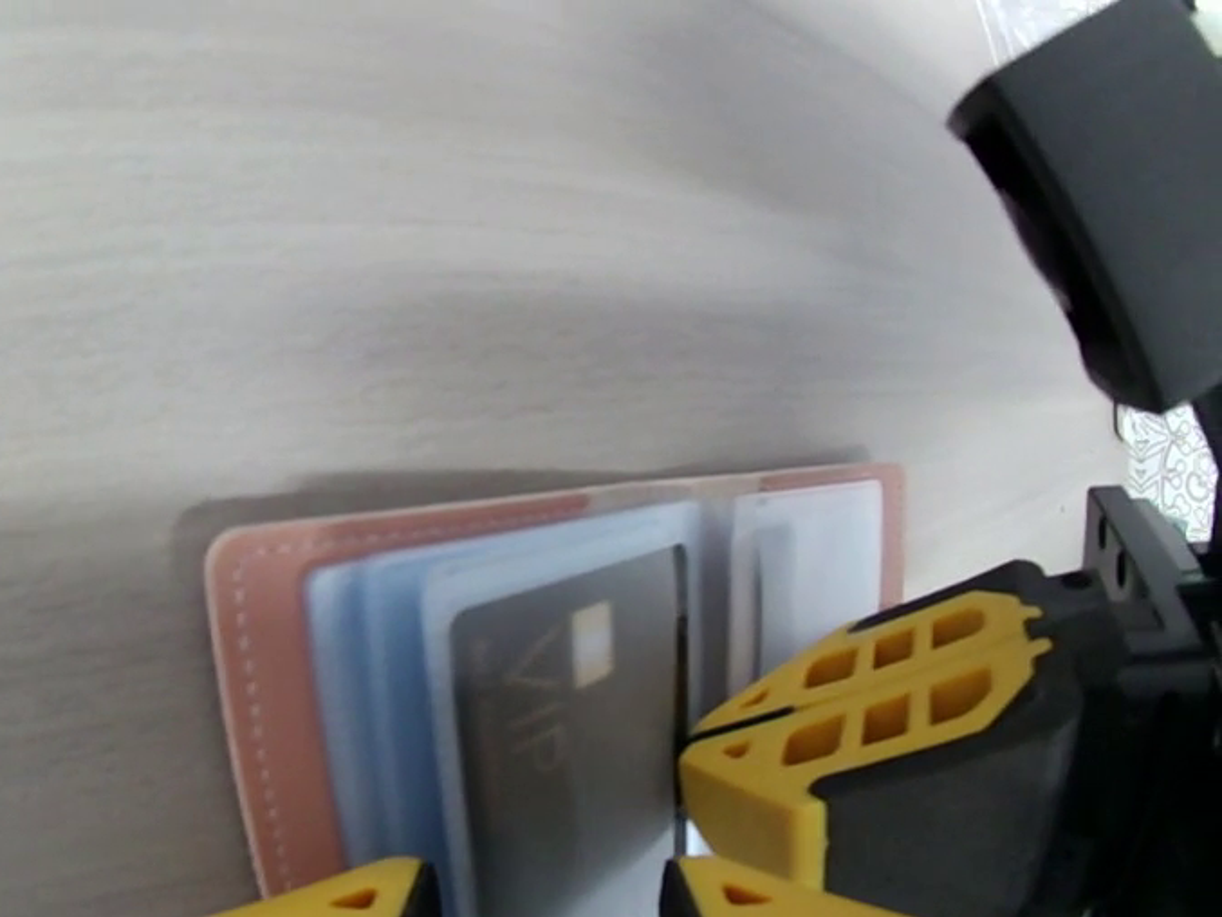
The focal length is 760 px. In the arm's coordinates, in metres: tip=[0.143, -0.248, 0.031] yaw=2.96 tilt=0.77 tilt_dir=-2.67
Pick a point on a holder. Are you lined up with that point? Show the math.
Holder: at (251, 612)
Where the gripper would land if lowered vertically: (485, 867)
Gap right in the picture: about -0.028 m
Gap up in the picture: about 0.039 m
Picture right, in the arm's axes = (cos(yaw), sin(yaw)) = (cos(2.96), sin(2.96)) = (-0.984, 0.181)
Picture up, in the arm's axes = (-sin(yaw), cos(yaw)) = (-0.181, -0.984)
Move = gap right * picture right + gap up * picture up = -0.028 * (-0.984, 0.181) + 0.039 * (-0.181, -0.984) = (0.020, -0.043) m
New position = tip + move = (0.143, -0.248) + (0.020, -0.043) = (0.163, -0.291) m
Length of the move = sqrt(0.020^2 + (-0.043)^2) = 0.047 m
Lined up (within 0.02 m)? 0.047 >= 0.02, so no
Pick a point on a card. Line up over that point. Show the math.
Card: at (571, 760)
Where the gripper would land if lowered vertically: (485, 867)
Gap right in the picture: about 0.016 m
Gap up in the picture: about 0.013 m
Picture right, in the arm's axes = (cos(yaw), sin(yaw)) = (cos(2.96), sin(2.96)) = (-0.984, 0.181)
Picture up, in the arm's axes = (-sin(yaw), cos(yaw)) = (-0.181, -0.984)
Move = gap right * picture right + gap up * picture up = 0.016 * (-0.984, 0.181) + 0.013 * (-0.181, -0.984) = (-0.018, -0.010) m
New position = tip + move = (0.143, -0.248) + (-0.018, -0.010) = (0.125, -0.258) m
Length of the move = sqrt((-0.018)^2 + (-0.010)^2) = 0.021 m
Already lined up (within 0.02 m)? 0.021 >= 0.02, so no
